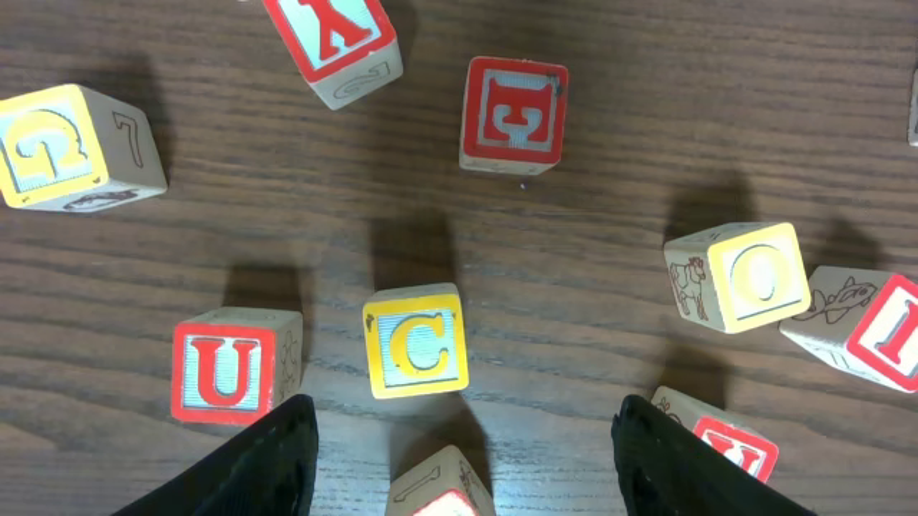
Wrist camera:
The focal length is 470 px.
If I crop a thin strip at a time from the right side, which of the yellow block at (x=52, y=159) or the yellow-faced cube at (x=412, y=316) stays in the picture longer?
the yellow block
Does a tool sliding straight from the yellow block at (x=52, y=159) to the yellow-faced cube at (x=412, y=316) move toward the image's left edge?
no
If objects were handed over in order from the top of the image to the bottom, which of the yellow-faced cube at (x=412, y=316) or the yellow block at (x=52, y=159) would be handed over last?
the yellow-faced cube
